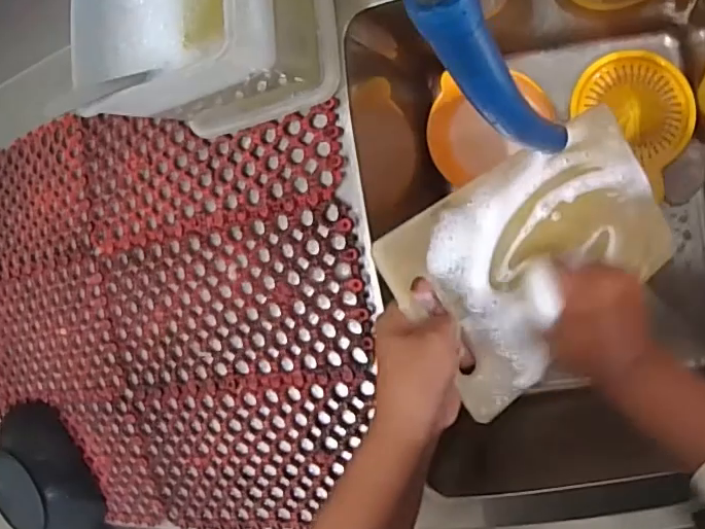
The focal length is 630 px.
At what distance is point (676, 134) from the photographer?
617mm

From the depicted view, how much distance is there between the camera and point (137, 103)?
41.8cm

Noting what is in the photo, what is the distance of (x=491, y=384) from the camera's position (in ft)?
1.424

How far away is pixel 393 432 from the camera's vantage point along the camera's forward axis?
377mm

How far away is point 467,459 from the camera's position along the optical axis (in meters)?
0.549

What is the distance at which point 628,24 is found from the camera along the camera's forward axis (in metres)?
0.622

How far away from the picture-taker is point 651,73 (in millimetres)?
617

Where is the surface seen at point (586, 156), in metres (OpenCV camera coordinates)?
(0.186, -0.088, 0.476)

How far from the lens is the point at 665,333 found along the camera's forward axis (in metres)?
0.674

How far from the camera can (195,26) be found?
1.318 feet

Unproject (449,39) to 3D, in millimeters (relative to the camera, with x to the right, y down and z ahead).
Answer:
(27, -68, 183)

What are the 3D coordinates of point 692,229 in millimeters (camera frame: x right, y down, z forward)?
(374, -39, 628)
